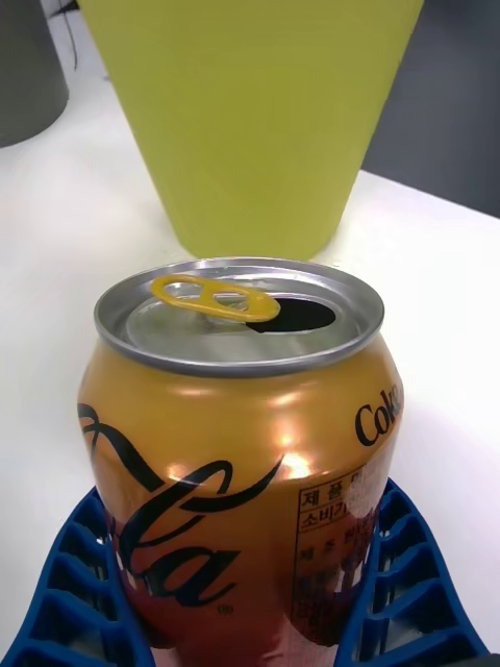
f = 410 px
What distance separates pixel (189, 68) from the camera?
Answer:
7.3 inches.
Who's closer to the camera, pixel (143, 71) or pixel (408, 262)?
Answer:
Pixel (143, 71) is closest.
Is pixel (280, 48) further back in the scene than pixel (309, 248)? Yes or no?
Answer:
No
In three-dimensional space, how far apart are pixel (143, 71) and pixel (280, 48)?
Answer:
About 2.8 inches apart.
Guess how far pixel (299, 245) is from the lens.
Answer:
12.2 inches from the camera.
What distance separates pixel (65, 497) from the camera?
Answer:
I'd say 10.1 inches.
Measure pixel (65, 497) to pixel (189, 68), straight line.
Answer:
My estimate is 9.9 inches.
